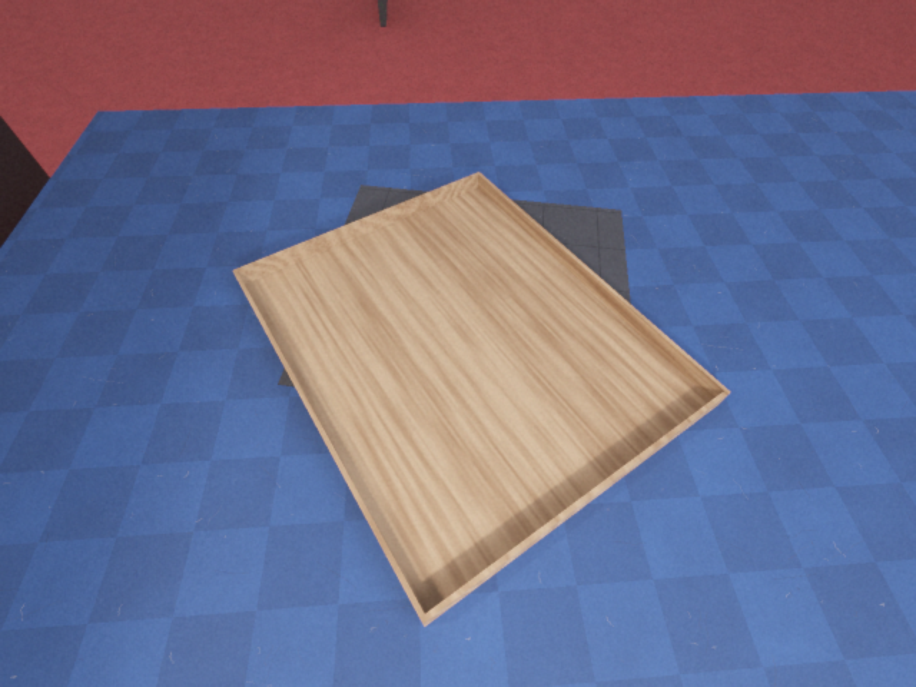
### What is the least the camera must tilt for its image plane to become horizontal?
36 degrees

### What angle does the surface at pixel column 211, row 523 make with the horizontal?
0 degrees

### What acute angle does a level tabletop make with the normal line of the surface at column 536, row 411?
90 degrees

